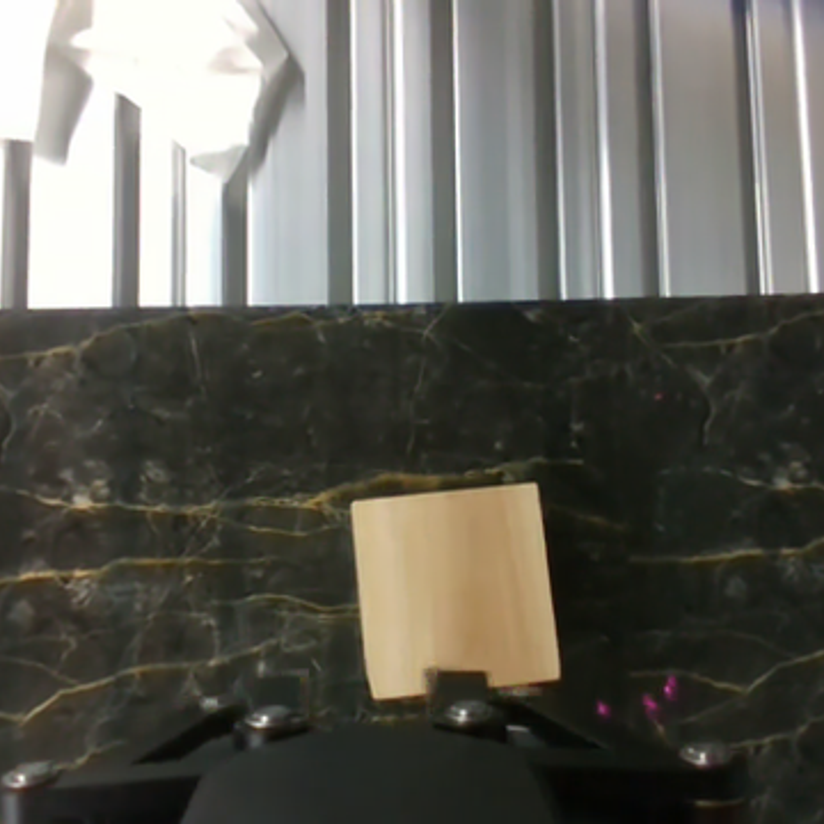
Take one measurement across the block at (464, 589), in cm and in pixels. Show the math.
True size ≈ 6.1 cm
Opposite edges: (357, 601), (551, 581)
Size in the image = √((551 − 357)² + (601 − 581)²) = 195 px
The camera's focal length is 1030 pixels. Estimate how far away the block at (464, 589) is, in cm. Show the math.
Depth = focal length × true size ÷ size in the image = 1030 × 6.1 ÷ 195 = 32.2 cm
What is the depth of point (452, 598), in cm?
32.2
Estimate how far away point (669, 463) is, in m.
0.389
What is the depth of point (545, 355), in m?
0.391
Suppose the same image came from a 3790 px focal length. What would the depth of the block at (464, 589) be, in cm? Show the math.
Depth = focal length × true size ÷ size in the image = 3790 × 6.1 ÷ 195 = 118.6 cm
